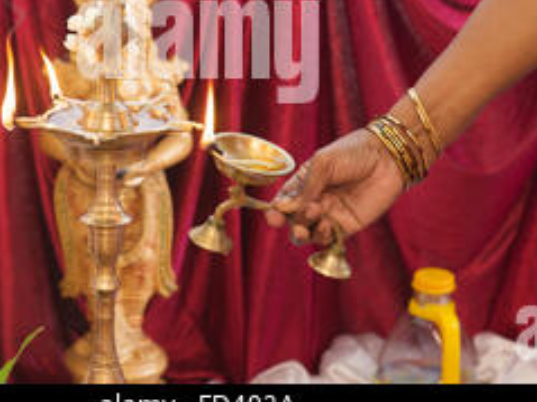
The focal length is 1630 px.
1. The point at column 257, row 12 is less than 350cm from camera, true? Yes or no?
Yes.
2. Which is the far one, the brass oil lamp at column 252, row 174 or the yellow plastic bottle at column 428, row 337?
The more distant is the yellow plastic bottle.
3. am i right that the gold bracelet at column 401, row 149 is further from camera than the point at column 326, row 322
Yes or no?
No.
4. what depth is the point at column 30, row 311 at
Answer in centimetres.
Looks like 198.4cm.
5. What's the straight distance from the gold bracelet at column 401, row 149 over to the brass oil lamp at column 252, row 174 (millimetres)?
It's about 229mm.
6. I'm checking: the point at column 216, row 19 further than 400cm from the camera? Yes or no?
No.
